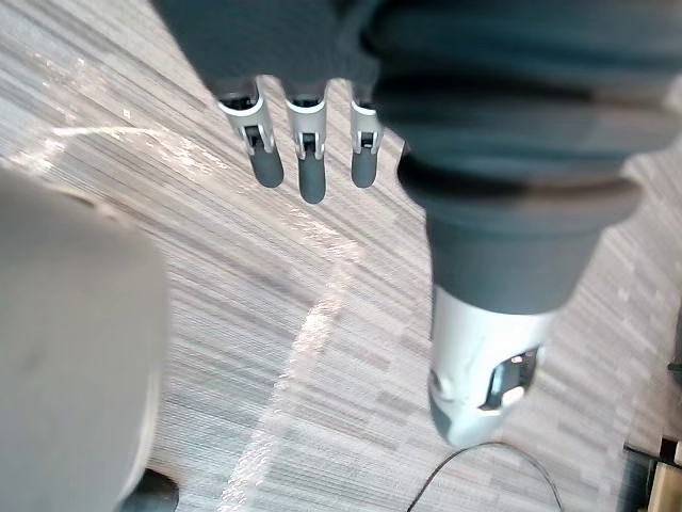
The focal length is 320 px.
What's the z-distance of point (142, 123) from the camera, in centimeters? 48.8 centimeters.
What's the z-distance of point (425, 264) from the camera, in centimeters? 74.6 centimeters.
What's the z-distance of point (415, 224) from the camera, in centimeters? 73.4 centimeters.
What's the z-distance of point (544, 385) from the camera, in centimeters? 95.2 centimeters.
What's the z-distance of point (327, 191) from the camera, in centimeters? 63.2 centimeters.
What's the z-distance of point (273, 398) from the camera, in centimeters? 57.6 centimeters.
